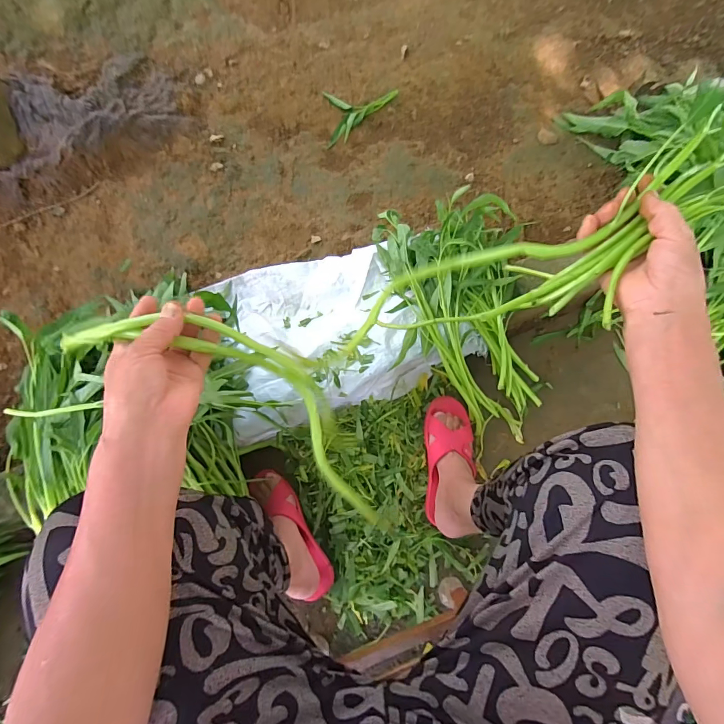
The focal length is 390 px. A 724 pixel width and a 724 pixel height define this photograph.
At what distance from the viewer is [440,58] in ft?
3.428

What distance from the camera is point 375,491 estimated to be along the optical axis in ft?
2.392

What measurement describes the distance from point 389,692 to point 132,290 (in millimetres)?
813

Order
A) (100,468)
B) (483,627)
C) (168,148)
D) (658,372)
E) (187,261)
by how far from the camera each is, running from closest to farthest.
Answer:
(100,468)
(658,372)
(483,627)
(187,261)
(168,148)

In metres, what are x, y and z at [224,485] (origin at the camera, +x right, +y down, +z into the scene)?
(-0.228, 0.205, 0.652)

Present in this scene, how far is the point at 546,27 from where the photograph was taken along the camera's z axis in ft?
3.578

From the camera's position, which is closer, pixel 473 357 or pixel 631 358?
pixel 631 358

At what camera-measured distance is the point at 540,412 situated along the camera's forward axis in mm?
801

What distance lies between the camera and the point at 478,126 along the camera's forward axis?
3.244 ft

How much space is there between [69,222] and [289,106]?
0.588 metres

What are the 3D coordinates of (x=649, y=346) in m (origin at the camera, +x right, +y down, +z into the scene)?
(0.240, -0.013, 0.328)

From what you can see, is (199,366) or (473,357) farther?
(473,357)

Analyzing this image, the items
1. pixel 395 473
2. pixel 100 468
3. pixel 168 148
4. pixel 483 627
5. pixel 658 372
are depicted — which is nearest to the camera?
pixel 100 468

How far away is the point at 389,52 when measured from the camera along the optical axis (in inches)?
41.64

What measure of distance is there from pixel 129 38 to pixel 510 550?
1447 mm

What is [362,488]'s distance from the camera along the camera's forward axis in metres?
0.722

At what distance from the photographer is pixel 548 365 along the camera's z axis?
0.834m

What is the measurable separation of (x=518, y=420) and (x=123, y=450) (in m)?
0.709

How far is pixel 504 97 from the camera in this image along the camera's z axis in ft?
3.323

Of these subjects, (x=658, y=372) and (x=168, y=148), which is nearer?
(x=658, y=372)

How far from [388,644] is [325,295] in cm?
61.3

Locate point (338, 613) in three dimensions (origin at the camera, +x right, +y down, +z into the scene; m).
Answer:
(-0.042, 0.452, 0.705)

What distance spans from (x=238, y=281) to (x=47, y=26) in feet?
2.991
